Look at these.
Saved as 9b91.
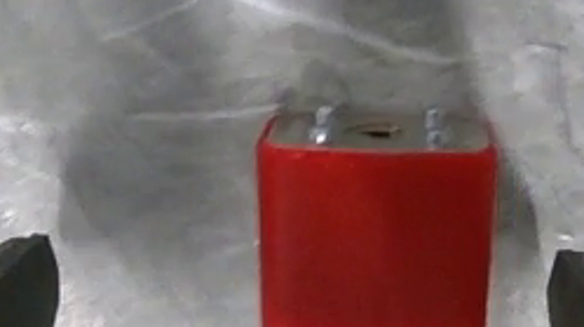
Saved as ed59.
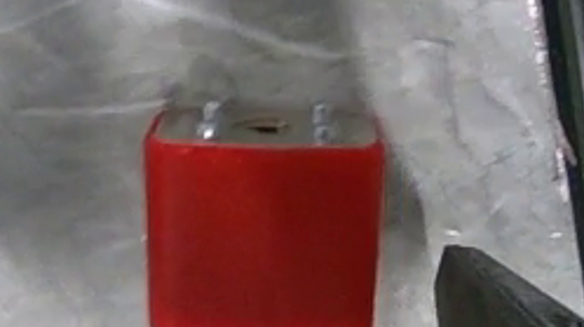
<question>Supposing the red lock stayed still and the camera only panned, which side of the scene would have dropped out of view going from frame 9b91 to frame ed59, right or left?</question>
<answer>Left</answer>
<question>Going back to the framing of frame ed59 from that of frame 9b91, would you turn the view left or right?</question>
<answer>Right</answer>
